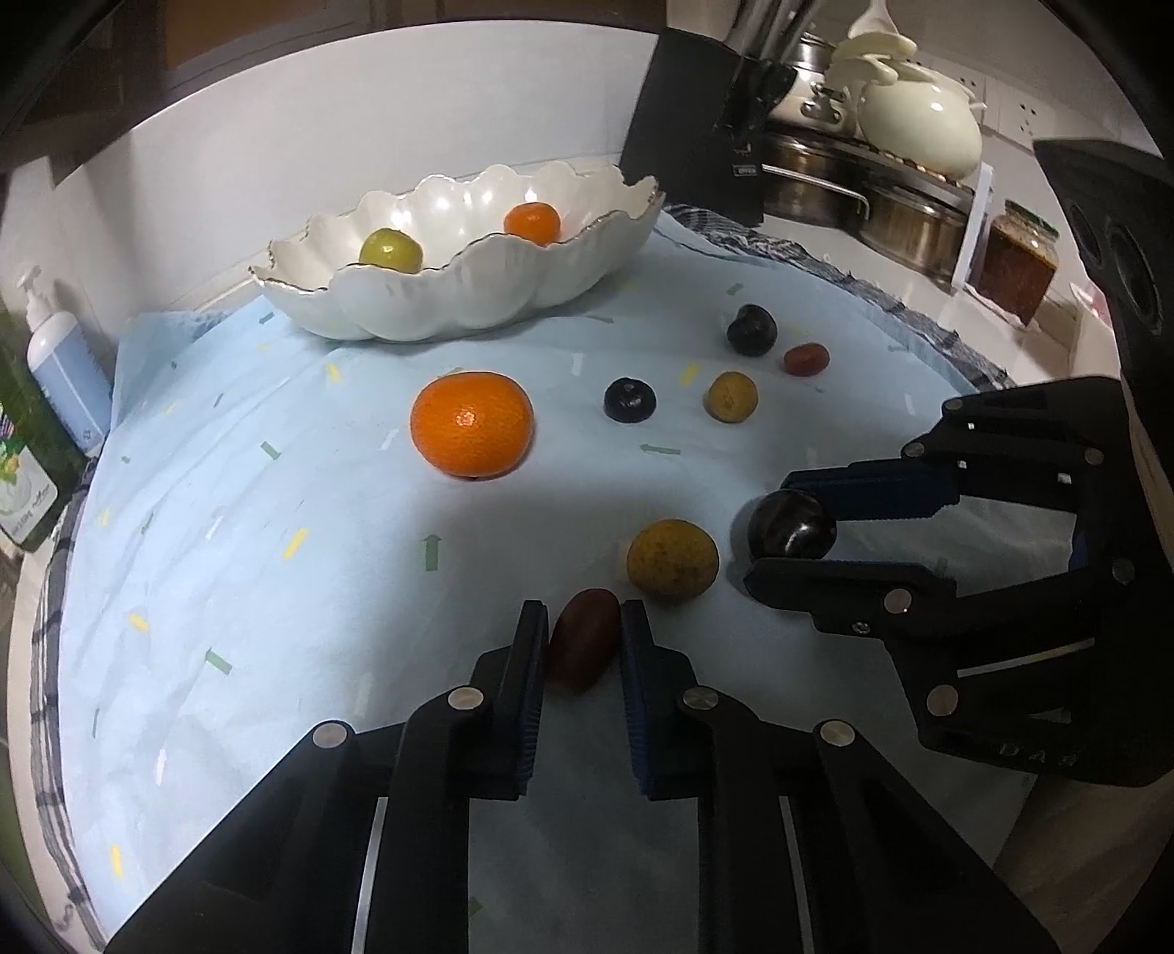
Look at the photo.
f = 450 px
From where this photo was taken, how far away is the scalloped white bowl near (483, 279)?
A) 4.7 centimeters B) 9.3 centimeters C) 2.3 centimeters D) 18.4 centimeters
D)
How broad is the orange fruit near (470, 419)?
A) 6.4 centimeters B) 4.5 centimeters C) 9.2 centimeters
B)
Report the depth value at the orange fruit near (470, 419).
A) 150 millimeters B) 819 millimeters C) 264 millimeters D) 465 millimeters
A)
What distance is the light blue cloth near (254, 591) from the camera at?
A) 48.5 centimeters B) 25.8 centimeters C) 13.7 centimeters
C)
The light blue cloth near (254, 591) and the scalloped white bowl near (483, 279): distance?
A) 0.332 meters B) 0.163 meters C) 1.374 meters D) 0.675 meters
B)
